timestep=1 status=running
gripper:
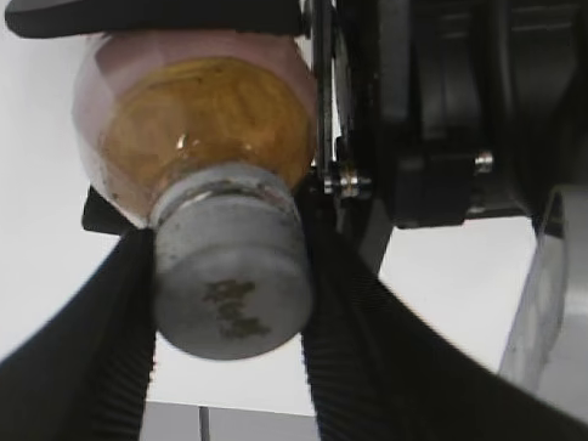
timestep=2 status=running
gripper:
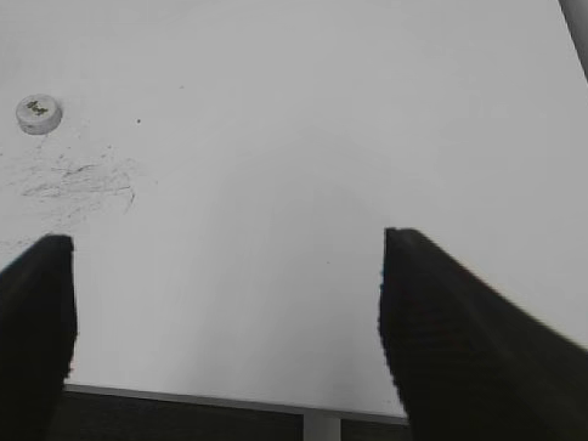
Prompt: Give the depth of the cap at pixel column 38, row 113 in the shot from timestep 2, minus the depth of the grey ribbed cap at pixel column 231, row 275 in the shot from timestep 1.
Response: 322 millimetres

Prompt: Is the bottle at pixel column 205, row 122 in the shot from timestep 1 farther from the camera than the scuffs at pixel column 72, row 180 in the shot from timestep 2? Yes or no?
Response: no

